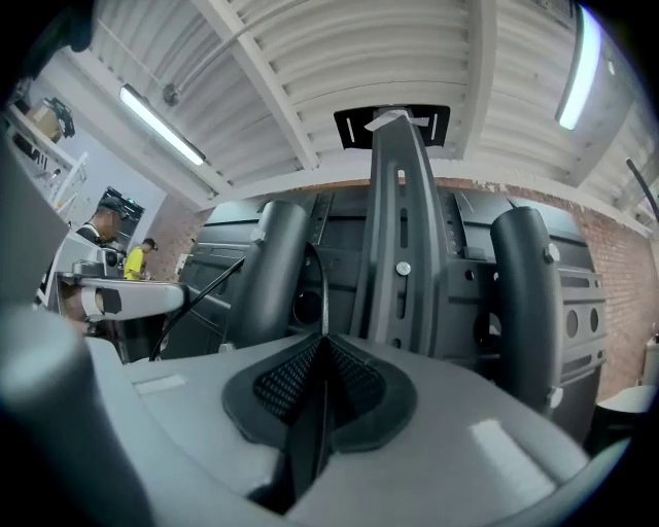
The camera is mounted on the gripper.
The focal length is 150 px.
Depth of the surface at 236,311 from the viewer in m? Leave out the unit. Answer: 0.12
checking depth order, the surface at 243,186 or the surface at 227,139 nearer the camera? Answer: surface at 227,139
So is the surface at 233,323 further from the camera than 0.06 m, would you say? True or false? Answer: true
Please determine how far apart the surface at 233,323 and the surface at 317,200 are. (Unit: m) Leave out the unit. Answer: 0.29
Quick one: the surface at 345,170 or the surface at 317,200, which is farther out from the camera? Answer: surface at 345,170
